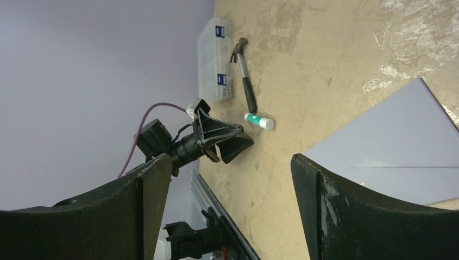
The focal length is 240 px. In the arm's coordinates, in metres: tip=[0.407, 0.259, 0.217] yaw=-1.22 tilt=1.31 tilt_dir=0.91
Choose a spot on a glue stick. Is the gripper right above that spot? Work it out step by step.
Glue stick: at (260, 121)
Where the gripper would land: (406, 171)
Offset right in the picture ~ -0.228 m
Offset up in the picture ~ 0.090 m
Picture right, in the arm's axes = (cos(yaw), sin(yaw)) = (cos(-1.22), sin(-1.22)) = (0.344, -0.939)
Picture up, in the arm's axes = (-sin(yaw), cos(yaw)) = (0.939, 0.344)
Move = offset right * picture right + offset up * picture up = -0.228 * (0.344, -0.939) + 0.090 * (0.939, 0.344) = (0.006, 0.245) m
Goal = tip + move = (0.407, 0.259) + (0.006, 0.245) = (0.413, 0.504) m
Length of the move = sqrt(0.006**2 + 0.245**2) = 0.245 m
Lined up (within 0.02 m)? 0.245 >= 0.02, so no
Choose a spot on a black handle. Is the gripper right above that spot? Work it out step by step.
Black handle: at (246, 80)
Where the gripper would land: (406, 171)
Offset right in the picture ~ -0.283 m
Offset up in the picture ~ 0.189 m
Picture right, in the arm's axes = (cos(yaw), sin(yaw)) = (cos(-1.22), sin(-1.22)) = (0.344, -0.939)
Picture up, in the arm's axes = (-sin(yaw), cos(yaw)) = (0.939, 0.344)
Move = offset right * picture right + offset up * picture up = -0.283 * (0.344, -0.939) + 0.189 * (0.939, 0.344) = (0.080, 0.331) m
Goal = tip + move = (0.407, 0.259) + (0.080, 0.331) = (0.487, 0.590) m
Length of the move = sqrt(0.080**2 + 0.331**2) = 0.341 m
Lined up (within 0.02 m)? 0.341 >= 0.02, so no
